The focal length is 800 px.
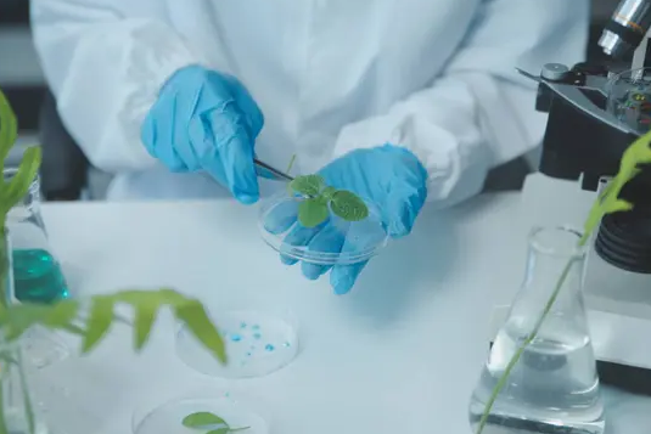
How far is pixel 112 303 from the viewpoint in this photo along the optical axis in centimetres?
38

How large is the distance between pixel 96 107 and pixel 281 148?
26 cm

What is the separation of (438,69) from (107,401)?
0.69 m

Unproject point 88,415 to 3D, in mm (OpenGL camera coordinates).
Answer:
(-199, -166, -673)

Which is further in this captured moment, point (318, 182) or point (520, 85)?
point (520, 85)

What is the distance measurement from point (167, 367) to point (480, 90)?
60 centimetres

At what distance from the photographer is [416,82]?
3.73 feet

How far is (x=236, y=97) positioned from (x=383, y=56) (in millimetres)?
263

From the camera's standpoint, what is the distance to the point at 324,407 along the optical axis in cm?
69

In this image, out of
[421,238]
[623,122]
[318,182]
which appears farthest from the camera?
[421,238]

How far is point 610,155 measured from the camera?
69 centimetres

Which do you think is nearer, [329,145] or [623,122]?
[623,122]

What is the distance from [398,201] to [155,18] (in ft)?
1.58

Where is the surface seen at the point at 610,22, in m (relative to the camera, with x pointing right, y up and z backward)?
(0.23, 0.16, -0.65)

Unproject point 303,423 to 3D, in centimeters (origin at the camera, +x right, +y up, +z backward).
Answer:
(-2, -17, -68)

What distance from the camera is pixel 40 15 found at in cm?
118

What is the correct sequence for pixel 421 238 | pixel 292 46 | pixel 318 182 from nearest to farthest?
pixel 318 182, pixel 421 238, pixel 292 46

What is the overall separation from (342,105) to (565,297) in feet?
1.95

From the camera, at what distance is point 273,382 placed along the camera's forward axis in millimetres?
724

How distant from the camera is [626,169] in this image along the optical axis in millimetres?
538

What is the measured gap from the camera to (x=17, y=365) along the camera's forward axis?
500mm

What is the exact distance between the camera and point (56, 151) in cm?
117

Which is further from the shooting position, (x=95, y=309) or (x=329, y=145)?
(x=329, y=145)
